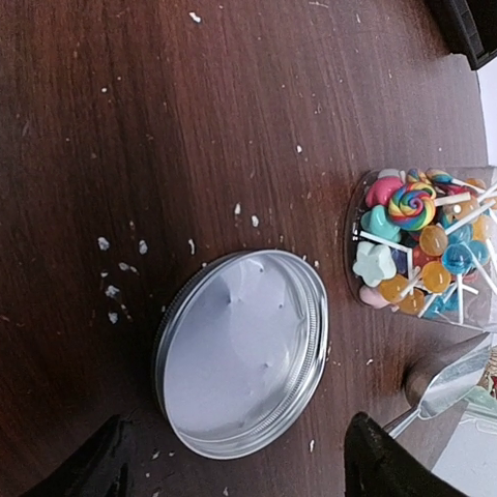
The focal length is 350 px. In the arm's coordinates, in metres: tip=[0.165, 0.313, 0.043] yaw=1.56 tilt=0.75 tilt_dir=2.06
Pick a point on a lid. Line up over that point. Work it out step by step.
Lid: at (239, 362)
Going straight down, the gripper lands at: (179, 392)
Gap right in the picture: about 0.029 m
Gap up in the picture: about 0.003 m
Picture right, in the arm's axes = (cos(yaw), sin(yaw)) = (cos(1.56), sin(1.56)) = (0.011, 1.000)
Picture up, in the arm's axes = (-sin(yaw), cos(yaw)) = (-1.000, 0.011)
Move = gap right * picture right + gap up * picture up = 0.029 * (0.011, 1.000) + 0.003 * (-1.000, 0.011) = (-0.003, 0.029) m
Target = tip + move = (0.165, 0.313) + (-0.003, 0.029) = (0.162, 0.342) m
Distance to move = sqrt((-0.003)^2 + 0.029^2) = 0.029 m
Lined up before moving (within 0.02 m)? 0.029 >= 0.02, so no
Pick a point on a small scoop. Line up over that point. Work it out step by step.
Small scoop: at (441, 378)
Going straight down, the gripper lands at: (179, 392)
Gap right in the picture: about 0.219 m
Gap up in the picture: about -0.069 m (measured parallel to the ground, though from here the point appears above the landing spot)
Picture right, in the arm's axes = (cos(yaw), sin(yaw)) = (cos(1.56), sin(1.56)) = (0.011, 1.000)
Picture up, in the arm's axes = (-sin(yaw), cos(yaw)) = (-1.000, 0.011)
Move = gap right * picture right + gap up * picture up = 0.219 * (0.011, 1.000) + (-0.069) * (-1.000, 0.011) = (0.071, 0.218) m
Target = tip + move = (0.165, 0.313) + (0.071, 0.218) = (0.236, 0.531) m
Distance to move = sqrt(0.071^2 + 0.218^2) = 0.229 m
Lined up before moving (within 0.02 m)? 0.229 >= 0.02, so no
